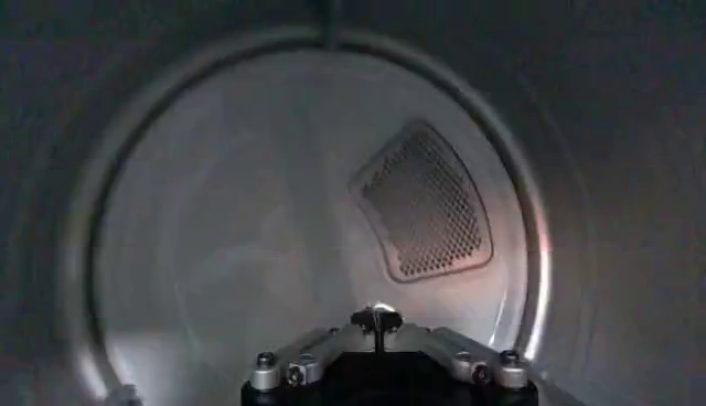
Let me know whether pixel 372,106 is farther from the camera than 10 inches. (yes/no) no
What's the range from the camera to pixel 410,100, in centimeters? approx. 19.8 centimeters
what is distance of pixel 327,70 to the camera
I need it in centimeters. approx. 19.7 centimeters
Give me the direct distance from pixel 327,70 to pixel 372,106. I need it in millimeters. approx. 31 millimeters
